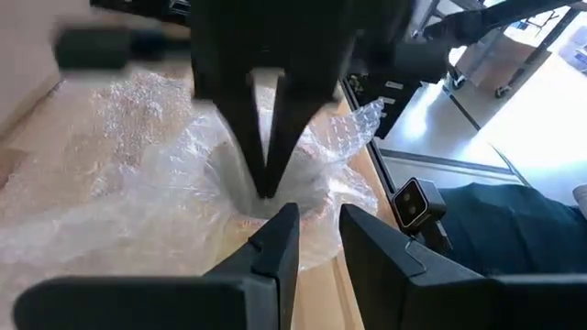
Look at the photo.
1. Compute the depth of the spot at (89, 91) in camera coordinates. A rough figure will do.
~0.37m
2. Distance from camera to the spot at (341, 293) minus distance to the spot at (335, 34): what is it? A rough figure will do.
~0.17m
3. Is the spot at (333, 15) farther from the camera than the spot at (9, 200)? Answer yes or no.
No
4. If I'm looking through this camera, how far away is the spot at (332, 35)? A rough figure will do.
~0.10m
